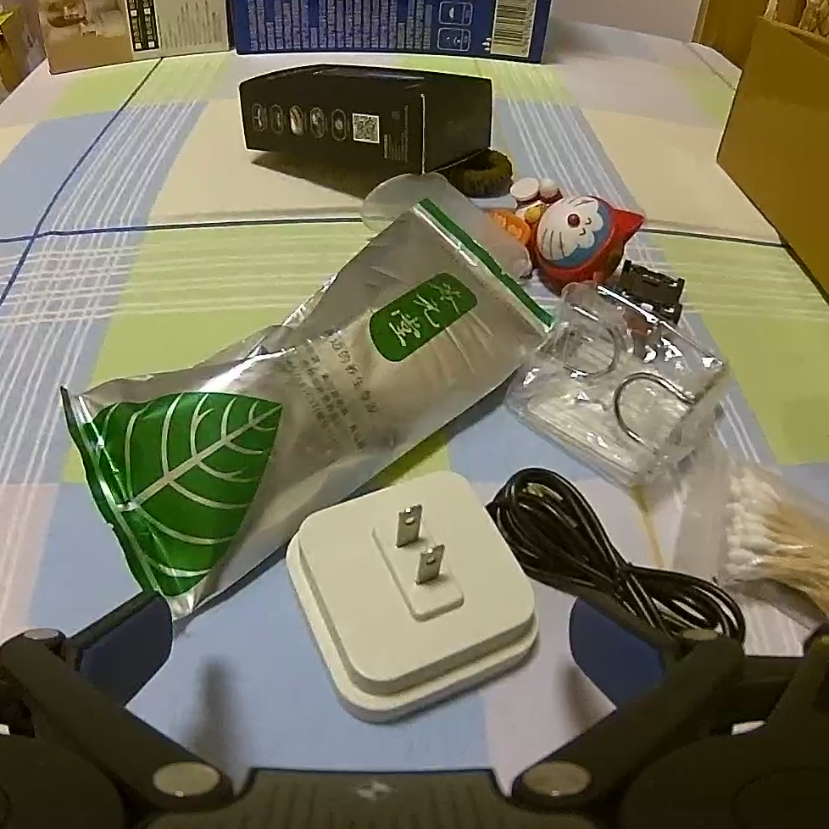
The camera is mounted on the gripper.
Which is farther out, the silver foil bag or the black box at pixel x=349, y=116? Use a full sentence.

Comparing the black box at pixel x=349, y=116 and the silver foil bag, the more distant object is the black box.

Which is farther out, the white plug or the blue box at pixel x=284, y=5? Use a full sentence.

Comparing the blue box at pixel x=284, y=5 and the white plug, the more distant object is the blue box.

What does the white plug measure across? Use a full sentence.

The physical width of the white plug comes out to 59 mm.

